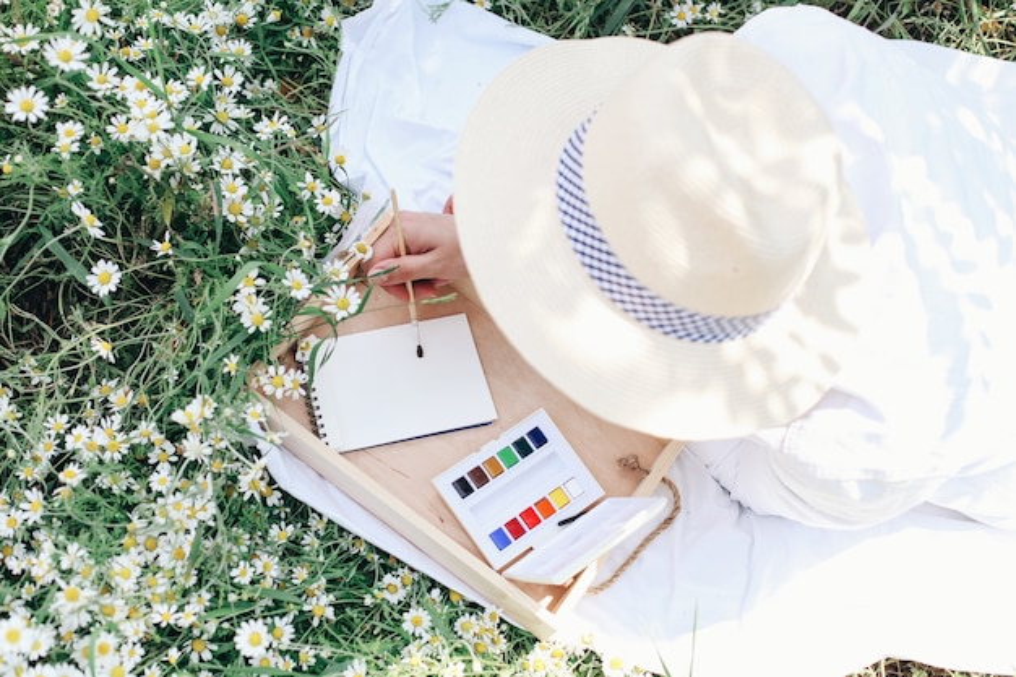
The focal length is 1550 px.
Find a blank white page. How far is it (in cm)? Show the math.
Position in the image: (400, 385)
Endpoints: (314, 400), (482, 369)
Span in the image = √((482 - 314)² + (400 - 369)²) = 171 px
Physical span ≈ 17.6 cm
Distance from the camera = focal length · physical span / span in the image = 1550 · 17.6 / 171 = 159.5 cm
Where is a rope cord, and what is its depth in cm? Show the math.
Position in the image: (651, 534)
Endpoints: (598, 593), (661, 478)
Span in the image = √((661 - 598)² + (593 - 478)²) = 131 px
Physical span ≈ 13.7 cm
Distance from the camera = focal length · physical span / span in the image = 1550 · 13.7 / 131 = 162.1 cm
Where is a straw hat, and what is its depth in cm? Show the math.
Position in the image: (662, 231)
Endpoints: (500, 75), (825, 390)
Span in the image = √((825 - 500)² + (390 - 75)²) = 453 px
Physical span ≈ 36.9 cm
Distance from the camera = focal length · physical span / span in the image = 1550 · 36.9 / 453 = 126.3 cm
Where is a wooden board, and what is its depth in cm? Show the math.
Position in the image: (435, 453)
Endpoints: (270, 401), (650, 492)
Span in the image = √((650 - 270)² + (492 - 401)²) = 391 px
Physical span ≈ 39.8 cm
Distance from the camera = focal length · physical span / span in the image = 1550 · 39.8 / 391 = 157.8 cm
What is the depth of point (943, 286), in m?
1.366
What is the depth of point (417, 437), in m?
1.585
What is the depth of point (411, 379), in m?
1.591
